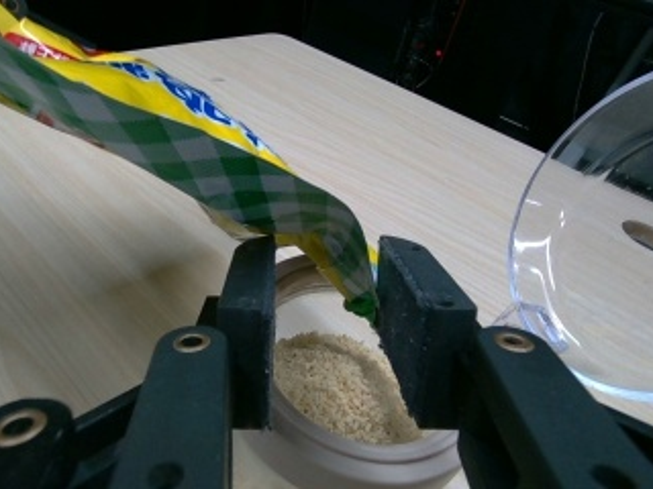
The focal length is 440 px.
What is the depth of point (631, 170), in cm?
12.6
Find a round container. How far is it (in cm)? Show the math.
Pixel: (615, 243)
Edge pixels: (615, 92), (615, 394)
Span in pixels = 394 - 92 = 302 px
True span: about 8.0 cm
Distance = focal length * true span / span in pixels = 440 * 8.0 / 302 = 11.7 cm
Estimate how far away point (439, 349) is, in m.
0.077
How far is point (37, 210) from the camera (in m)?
0.285
